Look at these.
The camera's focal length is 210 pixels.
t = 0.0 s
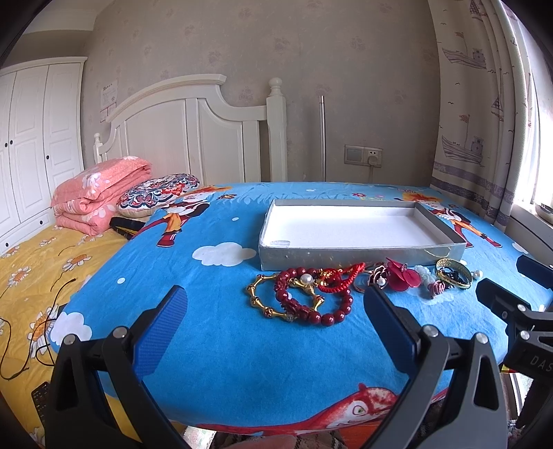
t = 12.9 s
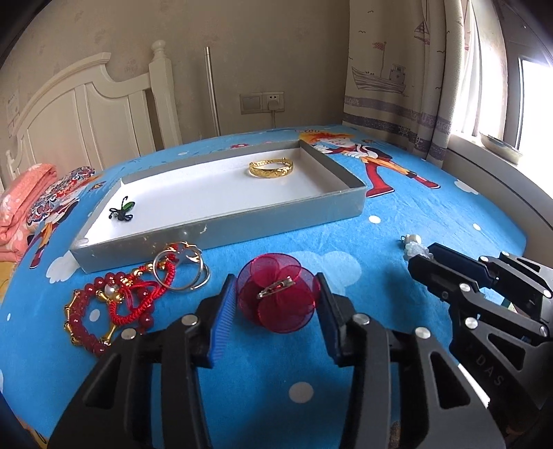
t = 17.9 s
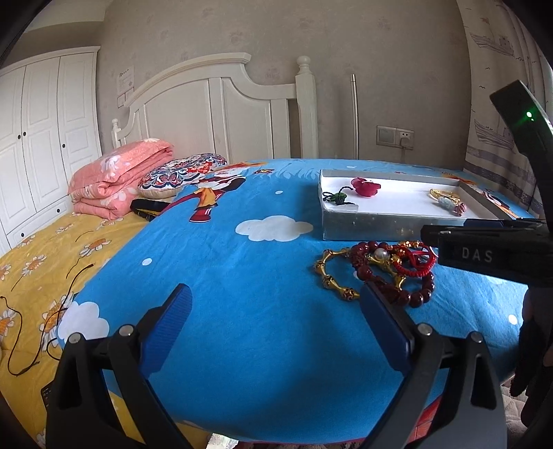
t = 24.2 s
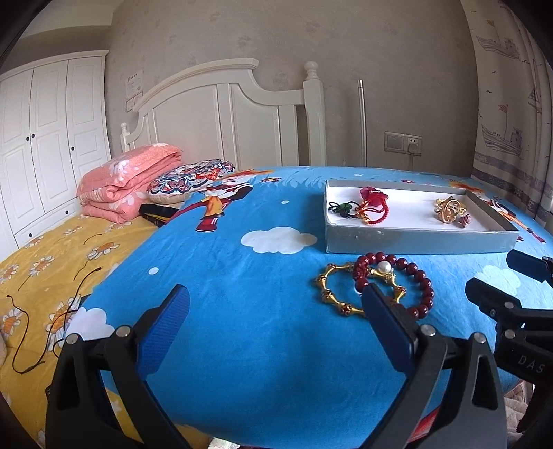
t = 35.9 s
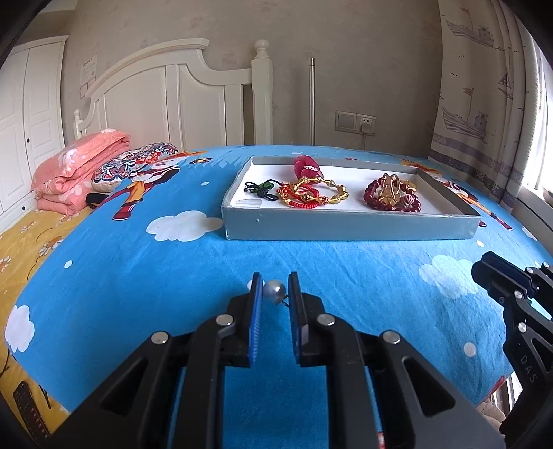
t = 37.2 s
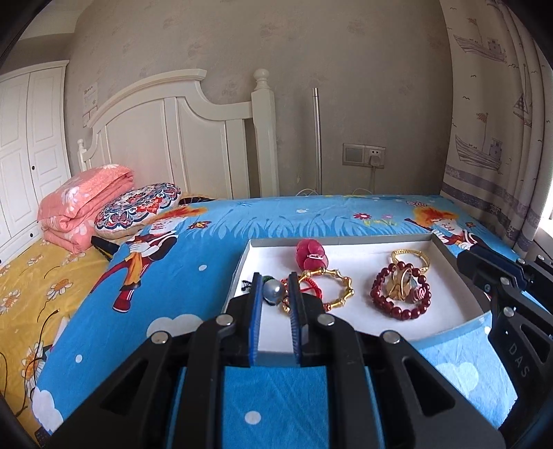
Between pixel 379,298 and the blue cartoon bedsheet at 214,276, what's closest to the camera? Looks like pixel 379,298.
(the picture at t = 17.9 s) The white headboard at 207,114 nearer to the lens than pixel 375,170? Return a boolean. false
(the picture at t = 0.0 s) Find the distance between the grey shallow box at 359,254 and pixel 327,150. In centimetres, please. approx 79.4 centimetres
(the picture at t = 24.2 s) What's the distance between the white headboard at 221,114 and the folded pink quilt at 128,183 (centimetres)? It's about 57.7 centimetres.
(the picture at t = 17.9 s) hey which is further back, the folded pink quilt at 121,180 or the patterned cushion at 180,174 Farther: the folded pink quilt
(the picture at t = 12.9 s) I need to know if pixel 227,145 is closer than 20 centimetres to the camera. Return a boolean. false
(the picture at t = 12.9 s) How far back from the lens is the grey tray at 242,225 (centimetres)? 16.9 centimetres from the camera.
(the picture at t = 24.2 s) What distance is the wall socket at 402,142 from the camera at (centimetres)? It's about 75.4 centimetres away.
